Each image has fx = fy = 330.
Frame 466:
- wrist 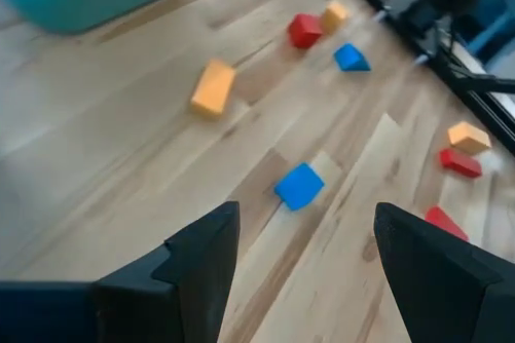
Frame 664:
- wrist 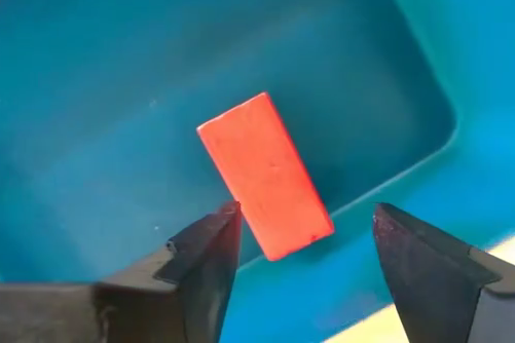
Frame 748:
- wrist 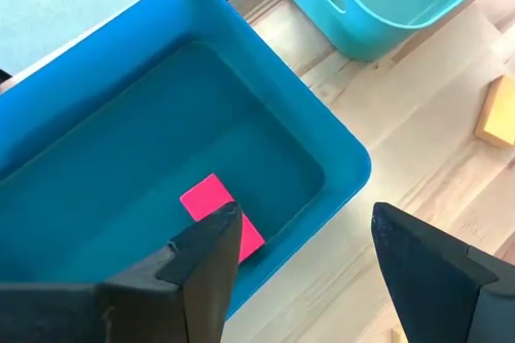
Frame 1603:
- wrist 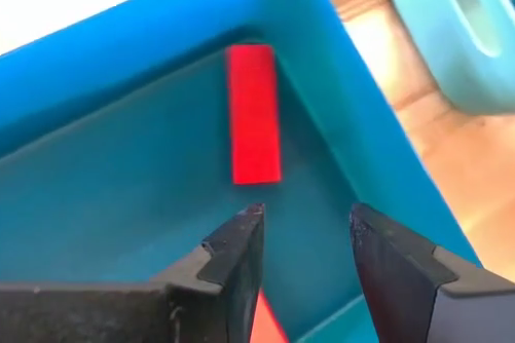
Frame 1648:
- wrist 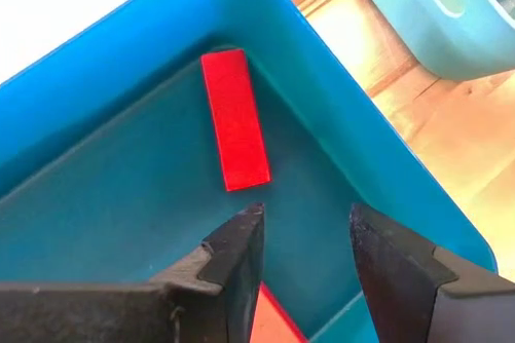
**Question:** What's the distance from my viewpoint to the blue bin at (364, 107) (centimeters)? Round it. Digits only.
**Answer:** 14

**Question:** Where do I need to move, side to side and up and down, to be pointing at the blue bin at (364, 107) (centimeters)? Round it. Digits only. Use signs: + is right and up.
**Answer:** (2, 3)

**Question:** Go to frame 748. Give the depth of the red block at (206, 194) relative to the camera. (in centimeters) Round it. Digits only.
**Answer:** 23

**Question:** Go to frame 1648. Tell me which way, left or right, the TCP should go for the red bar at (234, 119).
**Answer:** left

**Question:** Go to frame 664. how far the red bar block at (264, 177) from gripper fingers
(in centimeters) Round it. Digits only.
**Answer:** 3

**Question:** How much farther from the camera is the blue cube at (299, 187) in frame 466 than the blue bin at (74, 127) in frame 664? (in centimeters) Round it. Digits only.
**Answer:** 16

